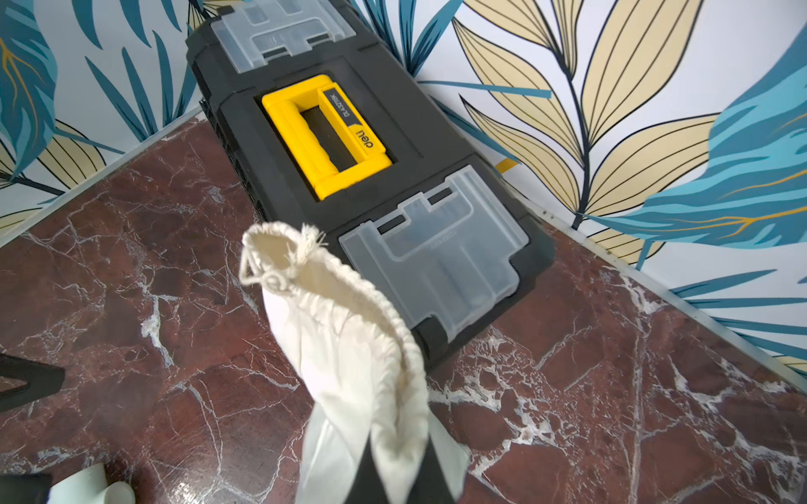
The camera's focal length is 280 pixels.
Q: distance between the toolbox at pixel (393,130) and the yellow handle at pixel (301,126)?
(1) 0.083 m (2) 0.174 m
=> (1) 0.083 m
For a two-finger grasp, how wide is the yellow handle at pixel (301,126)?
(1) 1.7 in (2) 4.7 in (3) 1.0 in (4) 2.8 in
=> (4) 2.8 in
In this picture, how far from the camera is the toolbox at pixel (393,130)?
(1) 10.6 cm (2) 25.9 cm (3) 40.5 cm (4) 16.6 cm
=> (2) 25.9 cm
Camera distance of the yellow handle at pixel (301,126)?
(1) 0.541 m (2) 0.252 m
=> (2) 0.252 m
